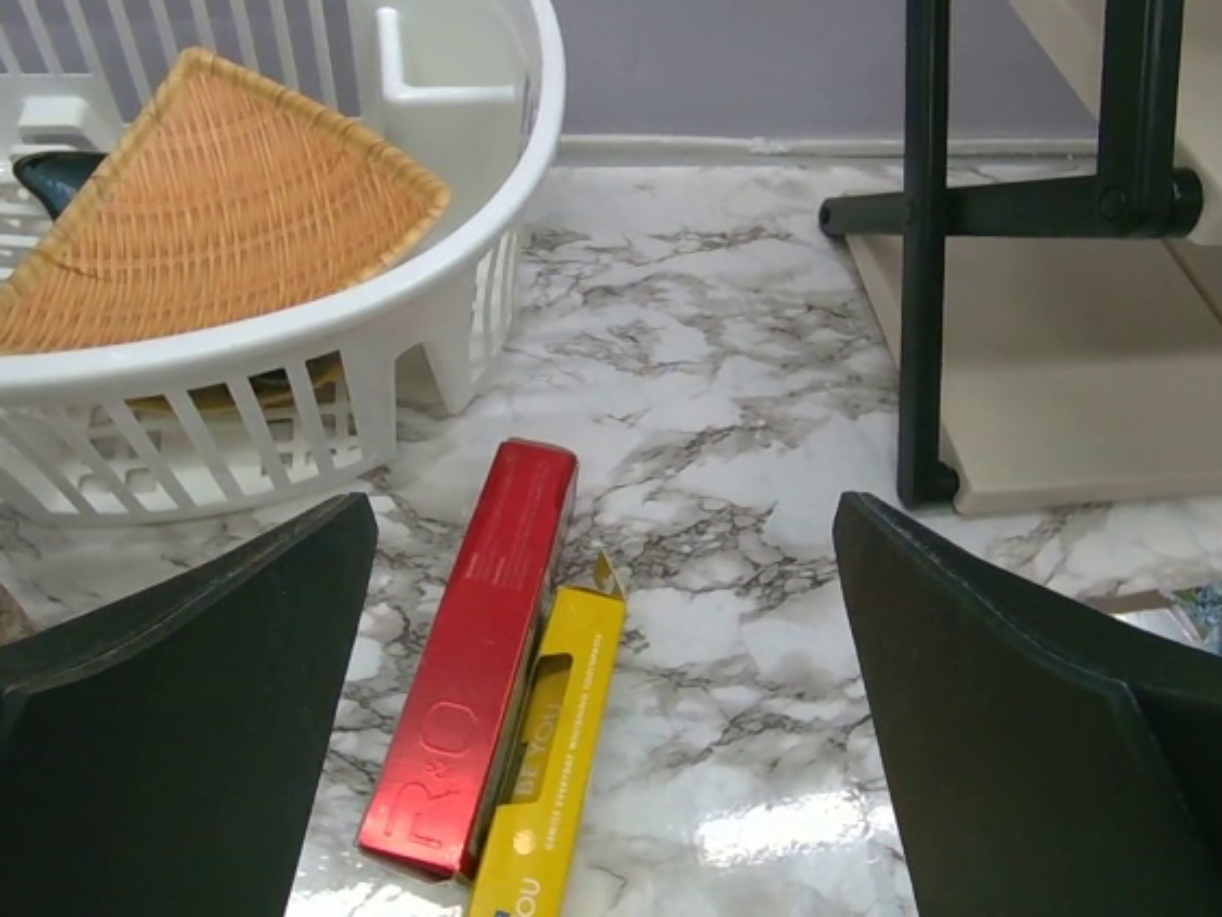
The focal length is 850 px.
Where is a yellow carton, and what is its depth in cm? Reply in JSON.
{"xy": [527, 857], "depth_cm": 32.0}
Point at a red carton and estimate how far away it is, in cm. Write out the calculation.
Position in the image: (436, 792)
Edges: (409, 871), (558, 450)
Span in pixels = sqrt((558 - 409)^2 + (871 - 450)^2) = 447 px
True span: about 18.6 cm
Depth = focal length * true span / span in pixels = 850 * 18.6 / 447 = 35.4 cm
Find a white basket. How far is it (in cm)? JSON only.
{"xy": [397, 11], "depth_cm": 51.2}
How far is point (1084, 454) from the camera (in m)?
0.479
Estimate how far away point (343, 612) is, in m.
0.138
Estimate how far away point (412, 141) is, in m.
0.488
